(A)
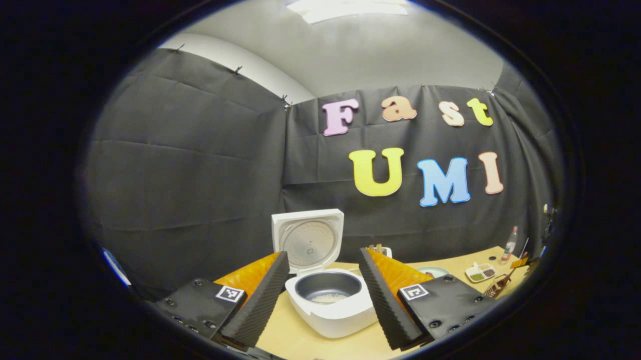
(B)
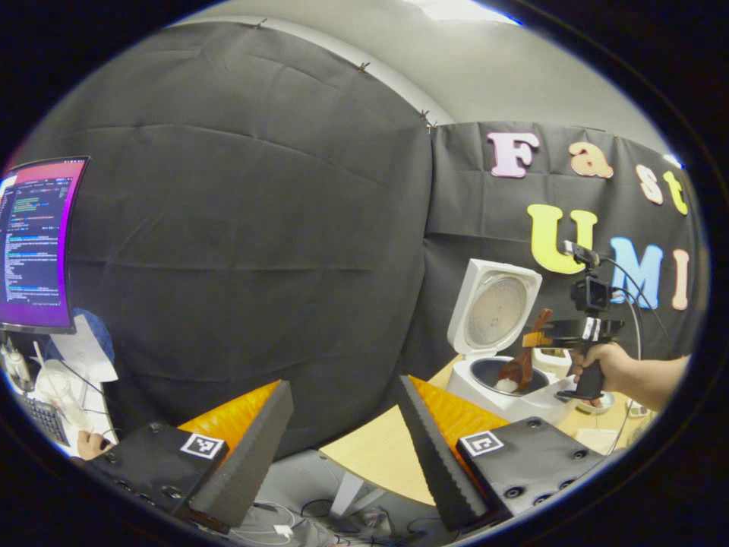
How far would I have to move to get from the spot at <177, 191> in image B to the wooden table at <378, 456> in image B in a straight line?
Going straight from the spot at <177, 191> in image B to the wooden table at <378, 456> in image B covers 83.3 cm.
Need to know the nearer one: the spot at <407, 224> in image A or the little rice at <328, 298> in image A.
Between the spot at <407, 224> in image A and the little rice at <328, 298> in image A, the one more in the foreground is the little rice at <328, 298> in image A.
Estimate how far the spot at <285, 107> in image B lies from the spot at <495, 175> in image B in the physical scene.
From the spot at <495, 175> in image B to the spot at <285, 107> in image B it is 103.8 cm.
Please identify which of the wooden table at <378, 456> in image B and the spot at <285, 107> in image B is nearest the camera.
Between the wooden table at <378, 456> in image B and the spot at <285, 107> in image B, the one that comes first in depth is the wooden table at <378, 456> in image B.
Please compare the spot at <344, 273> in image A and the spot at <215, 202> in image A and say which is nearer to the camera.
Looking at the spot at <344, 273> in image A and the spot at <215, 202> in image A, the camera sits closer to the spot at <344, 273> in image A.
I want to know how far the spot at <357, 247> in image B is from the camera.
The image puts the spot at <357, 247> in image B at a depth of 91.8 cm.
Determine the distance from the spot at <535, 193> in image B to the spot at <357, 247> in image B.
The Euclidean distance from the spot at <535, 193> in image B to the spot at <357, 247> in image B measures 92.7 cm.
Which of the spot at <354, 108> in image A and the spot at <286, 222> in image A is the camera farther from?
Between the spot at <286, 222> in image A and the spot at <354, 108> in image A, the one that lies farther from the camera is the spot at <354, 108> in image A.
